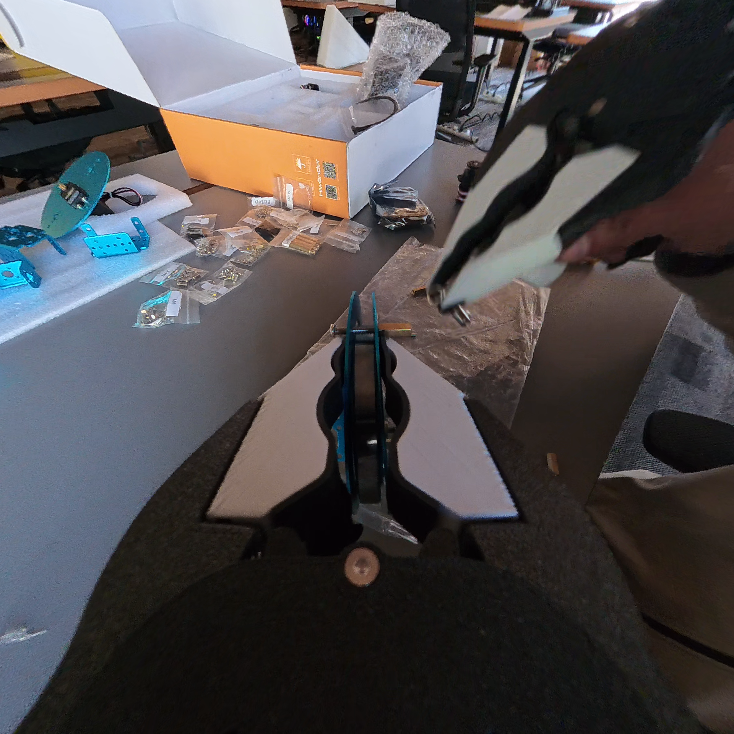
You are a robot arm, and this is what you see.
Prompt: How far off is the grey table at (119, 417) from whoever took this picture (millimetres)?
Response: 233mm.

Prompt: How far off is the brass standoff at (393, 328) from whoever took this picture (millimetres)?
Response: 147mm.

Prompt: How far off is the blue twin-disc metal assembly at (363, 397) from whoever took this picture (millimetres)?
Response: 115mm.

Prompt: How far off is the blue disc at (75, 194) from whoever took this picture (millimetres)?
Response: 350mm.

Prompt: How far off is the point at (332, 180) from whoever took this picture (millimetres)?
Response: 373mm.

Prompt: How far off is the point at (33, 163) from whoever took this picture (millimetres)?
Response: 1169mm.

